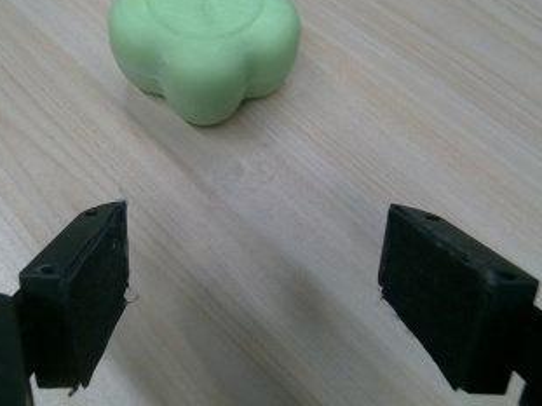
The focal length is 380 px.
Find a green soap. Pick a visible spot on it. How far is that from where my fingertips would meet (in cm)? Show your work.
Where the fingertips would meet: pixel (247, 218), depth: about 11.2 cm
Green soap: pixel (203, 40), depth: about 11.6 cm
Forward = object depth - fingertip depth = 11.6 - 11.2 = 0.4 cm
Right of the fingertips: about -1.3 cm
Down from the fingertips: about -5.4 cm
Total distance = sqrt(forward^2 + right^2 + down^2) = sqrt(0.4^2 + (-1.3)^2 + (-5.4)^2) = 5.6 cm
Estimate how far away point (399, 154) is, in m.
0.148
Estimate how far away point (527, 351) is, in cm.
6.3
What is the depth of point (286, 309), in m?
0.127
